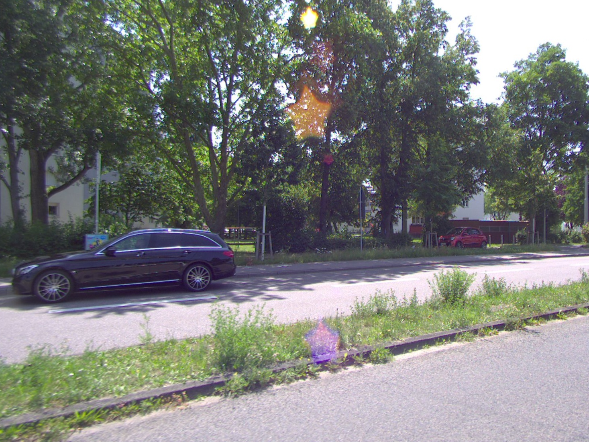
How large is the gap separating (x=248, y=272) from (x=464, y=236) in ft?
65.4

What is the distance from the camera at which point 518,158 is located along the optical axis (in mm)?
33359

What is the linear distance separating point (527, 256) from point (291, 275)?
12658mm

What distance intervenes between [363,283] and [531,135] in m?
30.4

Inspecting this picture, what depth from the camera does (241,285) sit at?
9983mm

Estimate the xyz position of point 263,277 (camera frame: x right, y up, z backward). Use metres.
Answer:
(-0.89, -1.58, -11.61)

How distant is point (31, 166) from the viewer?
2956cm

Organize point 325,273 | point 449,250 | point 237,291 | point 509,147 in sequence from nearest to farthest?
1. point 237,291
2. point 325,273
3. point 449,250
4. point 509,147

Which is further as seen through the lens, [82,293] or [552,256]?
[552,256]

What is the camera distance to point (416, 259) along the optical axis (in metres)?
16.4

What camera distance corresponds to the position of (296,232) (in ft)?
72.2

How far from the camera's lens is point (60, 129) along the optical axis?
16.6 meters

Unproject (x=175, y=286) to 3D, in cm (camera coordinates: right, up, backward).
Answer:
(-293, -156, -1015)

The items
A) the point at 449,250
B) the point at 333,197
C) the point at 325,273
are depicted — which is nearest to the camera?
the point at 325,273

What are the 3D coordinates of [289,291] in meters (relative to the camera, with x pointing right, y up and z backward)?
(-0.10, -1.49, -8.76)

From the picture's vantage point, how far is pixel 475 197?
5471cm

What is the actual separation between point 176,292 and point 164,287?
1.10 meters

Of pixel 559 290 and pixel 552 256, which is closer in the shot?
pixel 559 290

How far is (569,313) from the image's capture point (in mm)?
6103

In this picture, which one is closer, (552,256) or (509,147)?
(552,256)

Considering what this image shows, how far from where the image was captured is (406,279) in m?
10.4

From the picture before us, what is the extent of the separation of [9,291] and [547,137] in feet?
109

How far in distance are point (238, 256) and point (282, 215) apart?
36.3 feet
